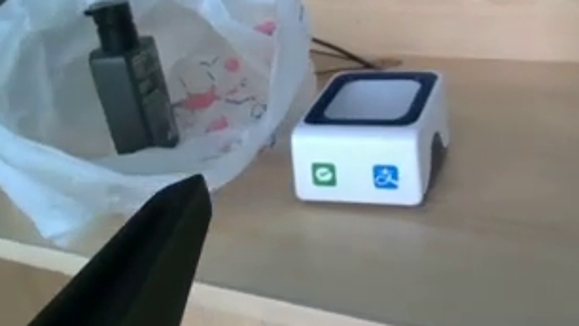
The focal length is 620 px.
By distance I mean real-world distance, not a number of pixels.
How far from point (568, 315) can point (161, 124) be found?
42.3 cm

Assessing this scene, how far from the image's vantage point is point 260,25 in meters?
0.660

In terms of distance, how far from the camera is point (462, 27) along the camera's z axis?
75.0 centimetres

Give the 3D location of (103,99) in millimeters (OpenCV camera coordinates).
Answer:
(-156, -53, 581)

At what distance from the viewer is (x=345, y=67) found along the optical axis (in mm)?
809

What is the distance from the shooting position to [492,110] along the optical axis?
584mm

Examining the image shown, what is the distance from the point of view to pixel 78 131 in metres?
0.606

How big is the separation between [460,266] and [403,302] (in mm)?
47

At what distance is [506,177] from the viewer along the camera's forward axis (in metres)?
0.448

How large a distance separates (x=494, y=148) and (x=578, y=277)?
0.194 m

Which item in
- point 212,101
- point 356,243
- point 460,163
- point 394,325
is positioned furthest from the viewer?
point 212,101

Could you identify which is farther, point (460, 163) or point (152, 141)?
point (152, 141)

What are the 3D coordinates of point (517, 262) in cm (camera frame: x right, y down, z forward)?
(13.4, 5.8, 34.5)

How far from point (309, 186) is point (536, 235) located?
165 mm

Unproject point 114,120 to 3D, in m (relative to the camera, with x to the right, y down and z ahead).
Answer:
(-0.148, -0.036, 0.586)

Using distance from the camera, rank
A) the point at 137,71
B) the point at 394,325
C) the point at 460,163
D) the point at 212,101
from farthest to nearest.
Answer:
the point at 212,101
the point at 137,71
the point at 460,163
the point at 394,325

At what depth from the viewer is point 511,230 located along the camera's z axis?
1.244ft

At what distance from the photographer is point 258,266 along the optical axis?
0.395 m

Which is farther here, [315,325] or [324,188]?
[324,188]

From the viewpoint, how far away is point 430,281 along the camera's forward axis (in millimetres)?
345

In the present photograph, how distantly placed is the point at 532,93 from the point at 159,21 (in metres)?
0.374

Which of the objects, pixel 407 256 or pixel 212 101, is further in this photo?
pixel 212 101

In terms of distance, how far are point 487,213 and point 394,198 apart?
65mm
